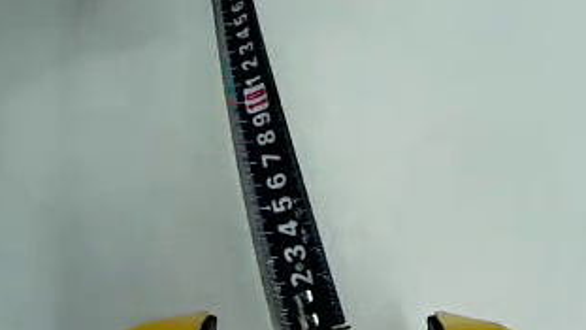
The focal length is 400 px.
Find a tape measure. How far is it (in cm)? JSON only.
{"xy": [298, 281], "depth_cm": 13.7}
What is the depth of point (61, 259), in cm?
15.6
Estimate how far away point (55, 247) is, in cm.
15.9
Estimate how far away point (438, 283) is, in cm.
15.2
